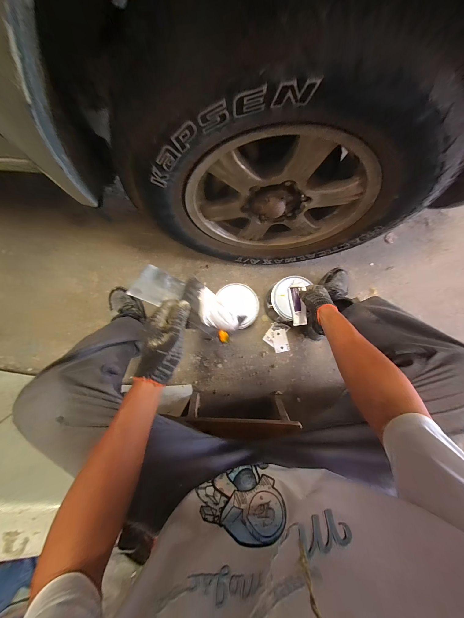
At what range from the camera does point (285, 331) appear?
80.1cm

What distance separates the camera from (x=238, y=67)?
0.223 metres

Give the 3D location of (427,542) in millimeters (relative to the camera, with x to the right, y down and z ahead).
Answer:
(175, 209, 188)

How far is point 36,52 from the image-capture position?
0.236 metres

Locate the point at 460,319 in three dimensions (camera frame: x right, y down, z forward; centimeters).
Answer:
(93.2, 4.2, 86.0)

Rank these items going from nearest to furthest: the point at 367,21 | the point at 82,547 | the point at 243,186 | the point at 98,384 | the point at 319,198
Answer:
the point at 367,21 < the point at 82,547 < the point at 98,384 < the point at 243,186 < the point at 319,198

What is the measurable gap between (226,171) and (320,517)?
544mm

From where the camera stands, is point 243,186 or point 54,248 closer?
point 243,186

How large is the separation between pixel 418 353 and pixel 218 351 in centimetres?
56.5

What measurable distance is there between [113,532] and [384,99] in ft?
2.012

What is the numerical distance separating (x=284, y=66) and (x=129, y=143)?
0.245m

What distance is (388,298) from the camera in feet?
2.827

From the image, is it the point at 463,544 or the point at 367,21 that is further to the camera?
the point at 367,21

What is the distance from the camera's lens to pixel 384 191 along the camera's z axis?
0.419 metres

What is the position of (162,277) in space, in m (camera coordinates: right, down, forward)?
(-0.128, -0.057, 0.385)

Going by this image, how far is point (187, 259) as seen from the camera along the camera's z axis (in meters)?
0.834

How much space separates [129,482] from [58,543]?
0.076 metres

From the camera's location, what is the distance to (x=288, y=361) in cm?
79.0

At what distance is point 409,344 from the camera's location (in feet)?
1.385

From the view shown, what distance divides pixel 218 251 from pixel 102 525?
2.161ft

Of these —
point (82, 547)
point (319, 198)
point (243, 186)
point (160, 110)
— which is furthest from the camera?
point (319, 198)

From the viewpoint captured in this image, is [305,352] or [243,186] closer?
[243,186]

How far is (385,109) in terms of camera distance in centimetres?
26.2
